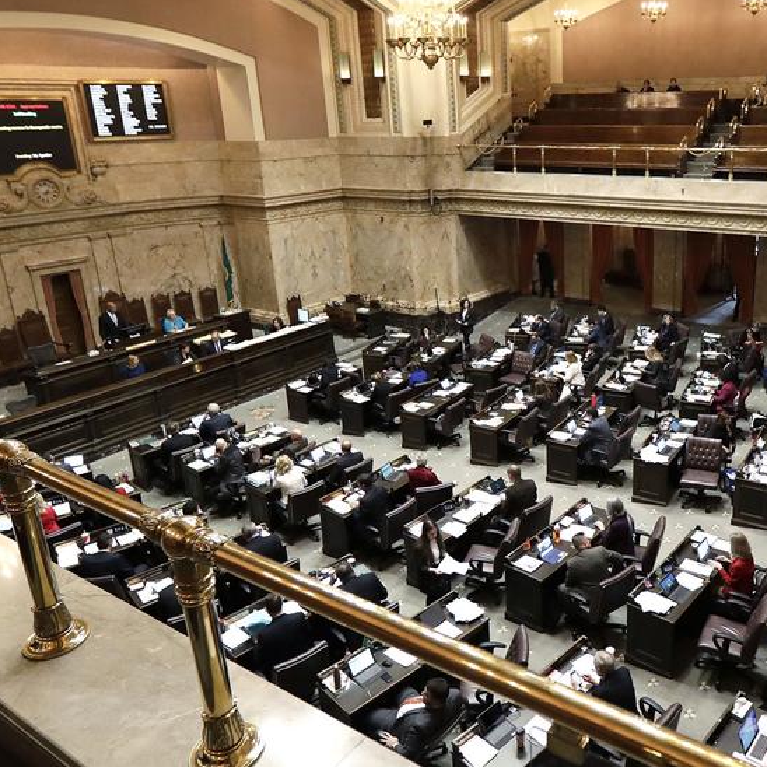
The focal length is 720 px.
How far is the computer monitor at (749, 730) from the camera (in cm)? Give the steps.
Edges: (754, 709), (742, 751)
True size ≈ 28.6 cm
Size in pixels = √((754 - 742)² + (751 - 709)²) = 44 px
Depth = focal length × true size / size in pixels = 720 × 28.6 / 44 = 468.0 cm
